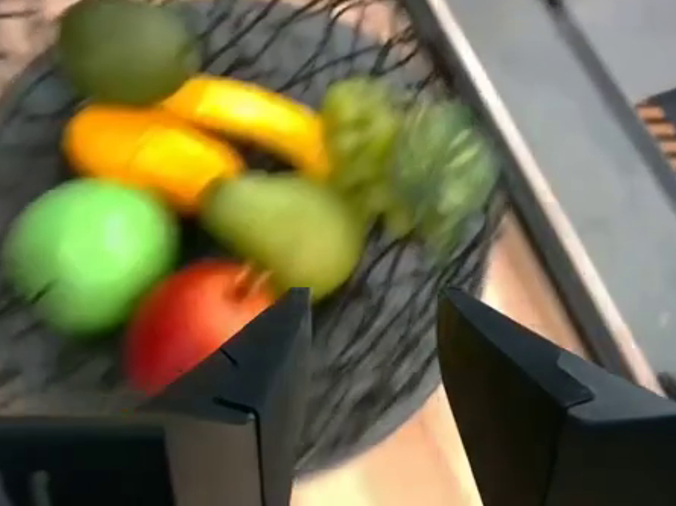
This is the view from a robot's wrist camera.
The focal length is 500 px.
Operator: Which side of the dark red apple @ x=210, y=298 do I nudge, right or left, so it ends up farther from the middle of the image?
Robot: right
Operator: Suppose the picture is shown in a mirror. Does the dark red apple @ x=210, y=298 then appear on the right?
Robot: yes
